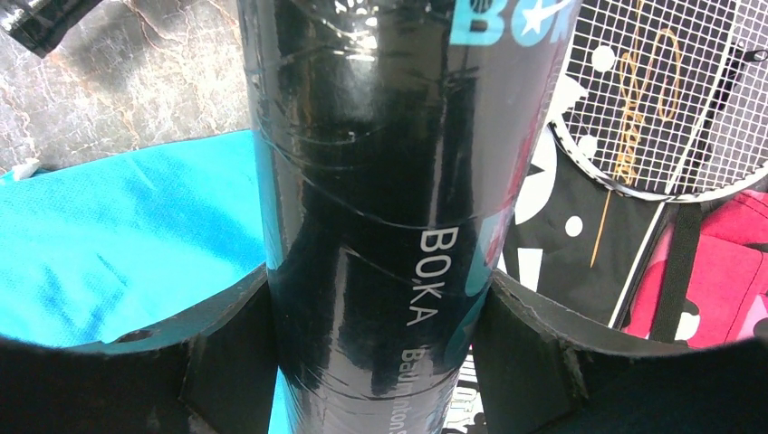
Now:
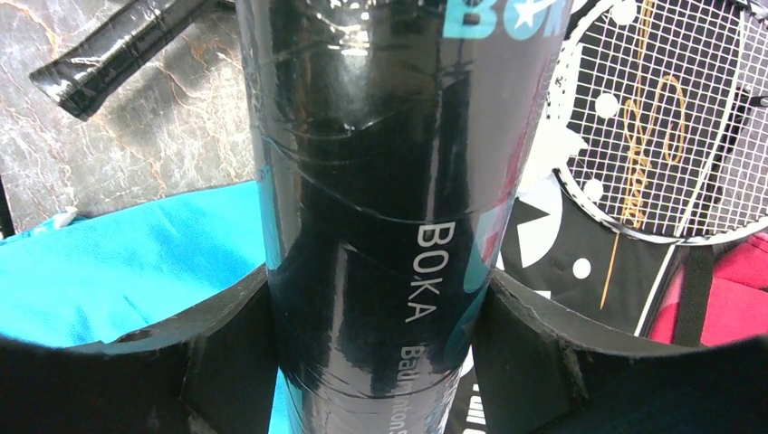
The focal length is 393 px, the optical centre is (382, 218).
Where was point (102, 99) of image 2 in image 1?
[62, 32]
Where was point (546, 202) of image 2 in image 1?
[541, 157]
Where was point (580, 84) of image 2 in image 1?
[577, 34]
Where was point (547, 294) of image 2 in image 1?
[539, 253]
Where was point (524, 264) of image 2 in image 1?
[518, 221]
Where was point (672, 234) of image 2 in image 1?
[663, 191]
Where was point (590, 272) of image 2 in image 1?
[581, 230]
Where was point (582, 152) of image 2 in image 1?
[579, 106]
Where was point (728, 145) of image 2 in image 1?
[721, 101]
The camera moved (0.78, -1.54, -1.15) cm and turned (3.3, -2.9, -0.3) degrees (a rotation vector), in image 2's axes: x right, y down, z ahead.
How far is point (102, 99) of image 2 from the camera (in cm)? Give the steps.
In image 1: (62, 32)
Lens distortion: small
Without the rotation = (62, 32) rotated by (-3.3, 2.9, 0.3) degrees = (102, 64)
Disparity in y = 64 - 99 = -35 px
Pixels from centre = 64 - 218 = -154 px
Depth = (focal length × move down - pixels from centre × move ahead) / disparity = (393 × (-1.54) - (-154) × (-1.15)) / (-35) = (-605.22 - 177.1) / (-35) = -782.32 / (-35) = 22.4 cm
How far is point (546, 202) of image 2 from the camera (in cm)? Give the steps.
In image 1: (541, 157)
Lens distortion: small
Without the rotation = (541, 157) rotated by (-3.3, 2.9, 0.3) degrees = (564, 180)
Disparity in y = 180 - 202 = -22 px
Pixels from centre = 180 - 218 = -38 px
Depth = (focal length × move down - pixels from centre × move ahead) / disparity = (393 × (-1.54) - (-38) × (-1.15)) / (-22) = (-605.22 - 43.7) / (-22) = -648.92 / (-22) = 29.5 cm
